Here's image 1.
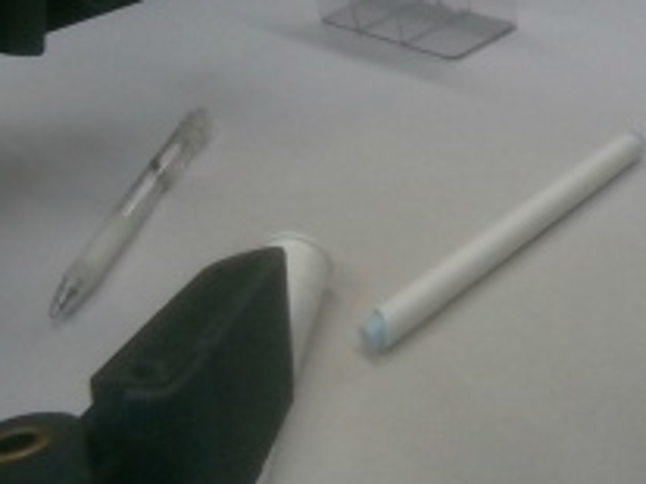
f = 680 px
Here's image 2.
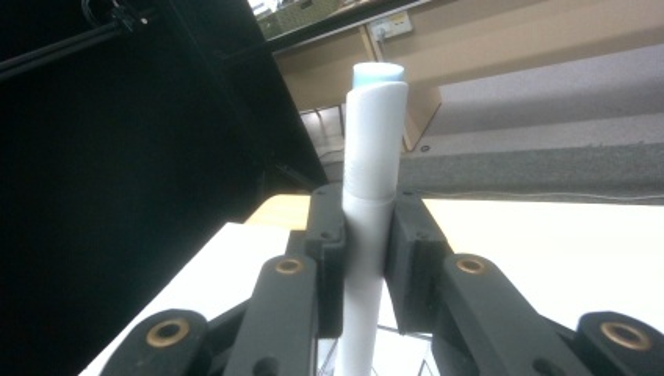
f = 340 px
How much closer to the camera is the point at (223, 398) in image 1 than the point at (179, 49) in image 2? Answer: 117.3 cm
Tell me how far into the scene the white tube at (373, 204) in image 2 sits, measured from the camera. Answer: 8.7 cm
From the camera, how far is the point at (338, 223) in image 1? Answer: 28.0 cm
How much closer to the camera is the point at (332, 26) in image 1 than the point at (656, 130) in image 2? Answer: 82.4 cm
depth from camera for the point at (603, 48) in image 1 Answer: 35.4 cm
